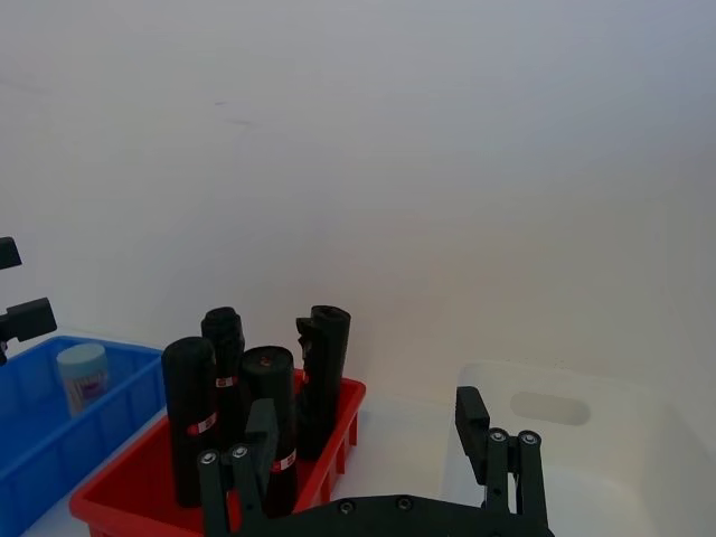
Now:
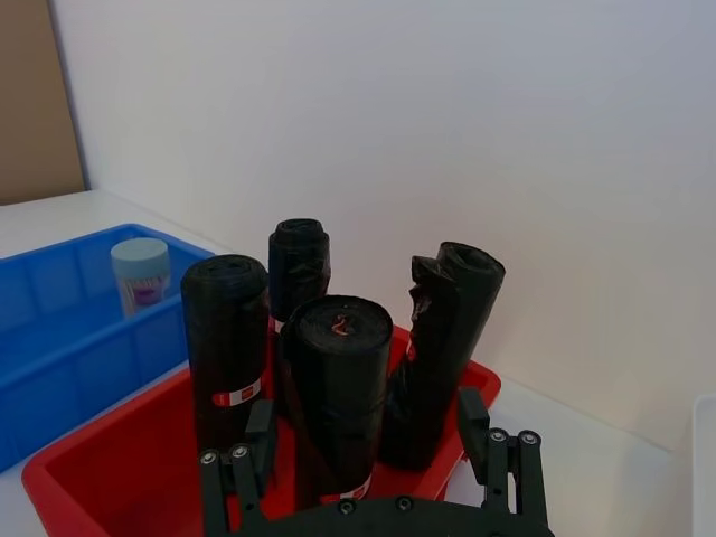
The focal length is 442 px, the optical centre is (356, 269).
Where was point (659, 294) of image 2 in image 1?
[445, 315]
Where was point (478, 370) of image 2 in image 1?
[349, 383]
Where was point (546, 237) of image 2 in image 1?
[378, 292]
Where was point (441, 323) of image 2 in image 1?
[320, 355]
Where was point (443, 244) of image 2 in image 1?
[313, 307]
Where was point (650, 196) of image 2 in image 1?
[426, 259]
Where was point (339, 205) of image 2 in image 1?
[235, 292]
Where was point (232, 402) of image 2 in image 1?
[200, 430]
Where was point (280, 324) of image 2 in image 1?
[215, 381]
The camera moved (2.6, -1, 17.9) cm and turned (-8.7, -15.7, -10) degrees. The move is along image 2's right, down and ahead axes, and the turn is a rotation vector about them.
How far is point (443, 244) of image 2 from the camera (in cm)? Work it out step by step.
Match in image 1: (313, 307)
Lens distortion: small
Corrected for the turn = (313, 307) rotated by (8.7, 15.7, 10) degrees = (435, 242)
Parallax in x = 435 − 443 = -8 px, too small to triangulate
Depth ≈ 28.0 cm
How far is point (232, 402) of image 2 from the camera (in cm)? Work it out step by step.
Match in image 1: (200, 430)
Lens distortion: small
Corrected for the turn = (200, 430) rotated by (8.7, 15.7, 10) degrees = (313, 334)
Parallax in x = 313 − 232 = 81 px
Pixels from centre = 313 − 356 = -43 px
Depth = (focal length × move right − pixels from centre × move ahead) / parallax = (442 × 2.6 − (-43) × 17.9) / 81 = (1149.2 − (-769.7)) / 81 = 1918.9 / 81 = 23.7 cm
